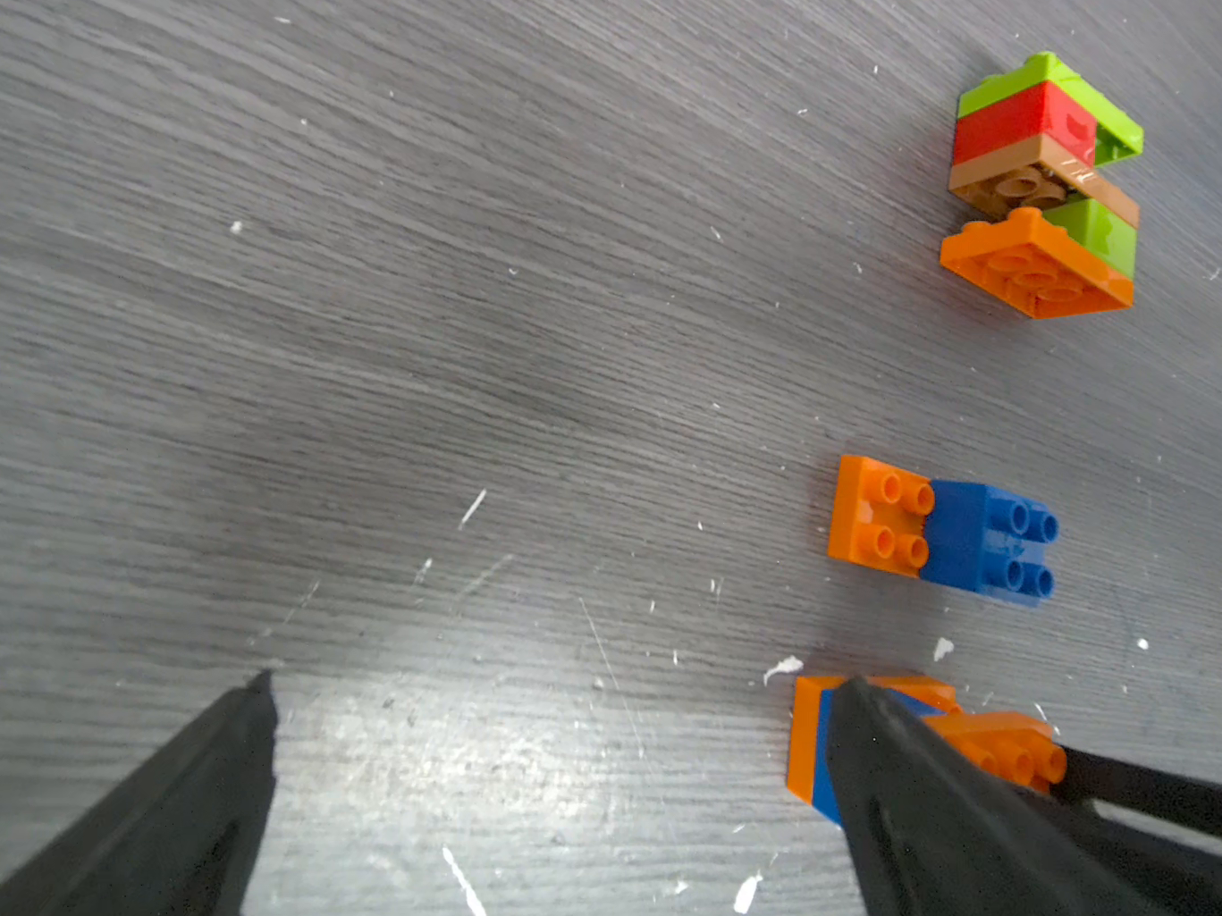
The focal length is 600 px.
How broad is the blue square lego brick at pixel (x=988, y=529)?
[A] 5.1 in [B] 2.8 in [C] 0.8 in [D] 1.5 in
[D] 1.5 in

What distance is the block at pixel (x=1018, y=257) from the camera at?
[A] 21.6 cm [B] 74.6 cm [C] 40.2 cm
[A] 21.6 cm

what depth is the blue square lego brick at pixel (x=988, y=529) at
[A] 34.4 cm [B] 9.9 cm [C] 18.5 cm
[C] 18.5 cm

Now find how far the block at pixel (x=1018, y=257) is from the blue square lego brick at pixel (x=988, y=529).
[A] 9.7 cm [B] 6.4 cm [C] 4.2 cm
[A] 9.7 cm

